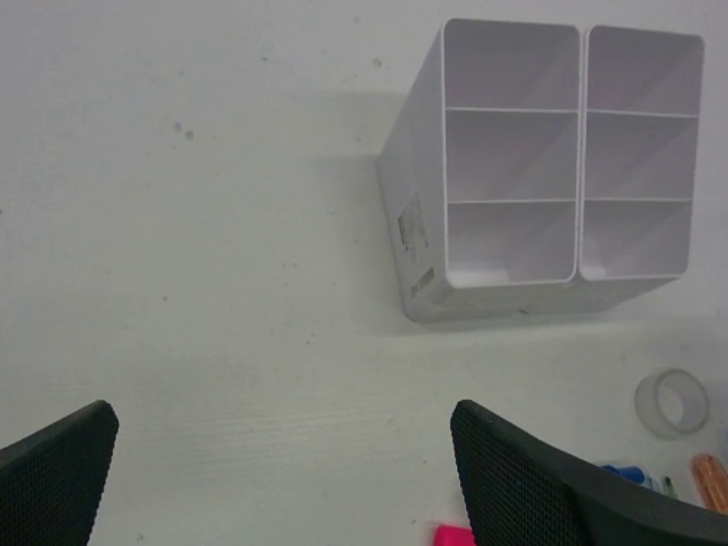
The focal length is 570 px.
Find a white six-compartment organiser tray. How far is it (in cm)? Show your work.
Location: (537, 161)
Opposite edges: (378, 167), (693, 182)
Apparent size = √((693 - 378)² + (182 - 167)²) = 315 px
Actual size ≈ 21.8 cm
Depth = focal length × actual size / apparent size = 570 × 21.8 / 315 = 39.4 cm
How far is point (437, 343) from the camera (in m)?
0.414
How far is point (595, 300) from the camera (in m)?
0.421
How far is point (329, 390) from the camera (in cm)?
38.8
